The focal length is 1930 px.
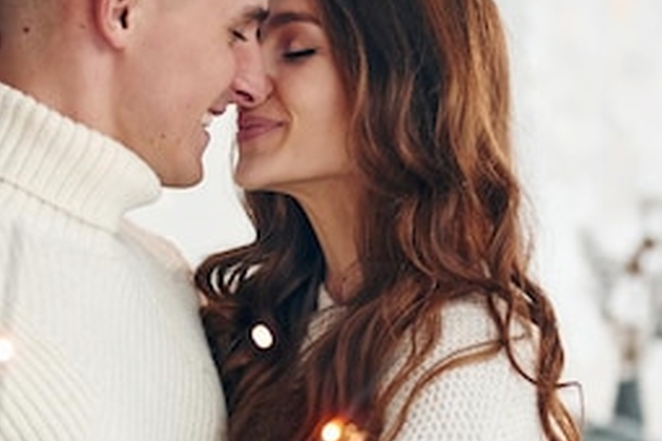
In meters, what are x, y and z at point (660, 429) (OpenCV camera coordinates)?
(0.94, 0.60, 5.54)

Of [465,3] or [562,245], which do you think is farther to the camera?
[562,245]

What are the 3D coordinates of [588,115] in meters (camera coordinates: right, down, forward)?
(0.74, -0.30, 5.64)

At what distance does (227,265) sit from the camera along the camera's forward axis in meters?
1.68

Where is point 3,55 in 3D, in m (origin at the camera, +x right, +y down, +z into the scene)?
(-0.22, -0.11, 1.32)

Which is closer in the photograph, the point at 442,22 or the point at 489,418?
the point at 489,418

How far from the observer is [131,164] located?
1.31 meters

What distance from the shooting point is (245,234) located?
453cm

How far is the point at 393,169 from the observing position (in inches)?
62.7

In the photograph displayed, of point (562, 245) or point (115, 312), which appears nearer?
point (115, 312)

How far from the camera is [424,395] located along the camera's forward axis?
131 cm

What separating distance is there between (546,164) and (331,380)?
4.20 meters

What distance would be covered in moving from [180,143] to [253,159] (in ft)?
0.90

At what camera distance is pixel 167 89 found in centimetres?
133

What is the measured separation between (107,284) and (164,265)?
191 millimetres

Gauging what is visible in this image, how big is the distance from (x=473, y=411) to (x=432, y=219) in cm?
30

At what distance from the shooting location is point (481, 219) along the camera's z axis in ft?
5.17

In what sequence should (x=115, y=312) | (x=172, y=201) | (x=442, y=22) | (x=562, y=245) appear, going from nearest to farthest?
1. (x=115, y=312)
2. (x=442, y=22)
3. (x=172, y=201)
4. (x=562, y=245)

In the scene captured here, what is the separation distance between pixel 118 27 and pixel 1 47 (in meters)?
0.09

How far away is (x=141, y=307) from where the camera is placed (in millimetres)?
1305

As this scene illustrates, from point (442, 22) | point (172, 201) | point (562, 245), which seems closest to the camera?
point (442, 22)

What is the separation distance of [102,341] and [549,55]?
14.8 ft

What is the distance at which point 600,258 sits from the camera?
15.2 ft
